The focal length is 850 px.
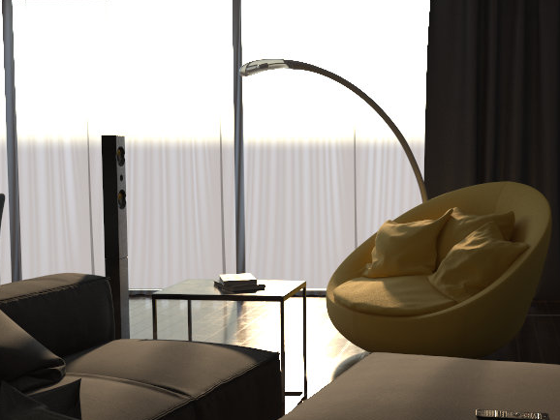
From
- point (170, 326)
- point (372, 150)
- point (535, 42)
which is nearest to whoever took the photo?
point (170, 326)

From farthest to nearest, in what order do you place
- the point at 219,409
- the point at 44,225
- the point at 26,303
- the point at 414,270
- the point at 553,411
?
the point at 44,225 → the point at 414,270 → the point at 26,303 → the point at 219,409 → the point at 553,411

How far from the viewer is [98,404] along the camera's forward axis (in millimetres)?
2652

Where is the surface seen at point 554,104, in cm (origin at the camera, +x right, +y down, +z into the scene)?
(207, -80, 625)

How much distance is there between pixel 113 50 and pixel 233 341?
2919 millimetres

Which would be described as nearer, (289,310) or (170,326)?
(170,326)

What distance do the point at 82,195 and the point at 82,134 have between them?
1.67 feet

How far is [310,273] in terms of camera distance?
23.2 ft

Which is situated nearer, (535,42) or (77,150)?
(535,42)

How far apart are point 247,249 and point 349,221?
873mm

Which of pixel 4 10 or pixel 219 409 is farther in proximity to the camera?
pixel 4 10

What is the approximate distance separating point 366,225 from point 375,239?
1652mm

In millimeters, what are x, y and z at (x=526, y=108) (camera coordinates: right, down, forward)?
(1895, -782, 6399)

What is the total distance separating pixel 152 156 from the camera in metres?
7.16

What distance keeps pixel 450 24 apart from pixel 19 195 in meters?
3.78

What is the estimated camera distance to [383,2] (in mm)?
6755

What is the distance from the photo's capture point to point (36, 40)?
725 centimetres

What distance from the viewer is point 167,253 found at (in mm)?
7183

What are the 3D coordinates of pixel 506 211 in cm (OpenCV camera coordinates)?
(134, 1, 496)

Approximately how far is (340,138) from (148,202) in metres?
1.67

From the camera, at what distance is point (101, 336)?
3.68 metres

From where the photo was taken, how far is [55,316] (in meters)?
3.42

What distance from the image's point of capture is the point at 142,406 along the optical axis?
2.69 m
